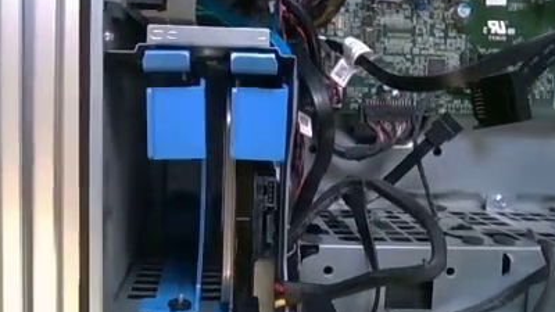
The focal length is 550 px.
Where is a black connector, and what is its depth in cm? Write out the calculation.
Pixel: (500, 97)
Edges: (496, 76), (504, 123)
Size in pixels = sqrt((504 - 496)^2 + (123 - 76)^2) = 48 px
Physical size ≈ 1.3 cm
Distance = focal length * physical size / size in pixels = 550 * 1.3 / 48 = 14.9 cm
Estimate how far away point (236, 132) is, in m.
0.199
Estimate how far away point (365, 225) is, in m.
0.263
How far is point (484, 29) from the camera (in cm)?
33.5
